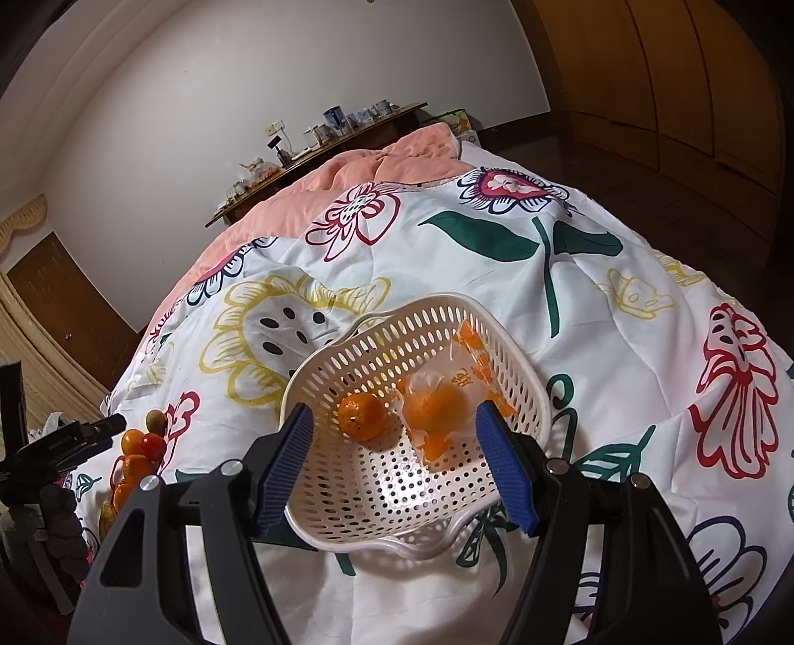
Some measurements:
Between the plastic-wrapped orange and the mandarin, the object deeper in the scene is the mandarin.
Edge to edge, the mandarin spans 4.2 centimetres.
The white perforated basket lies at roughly 18.4 centimetres from the camera.
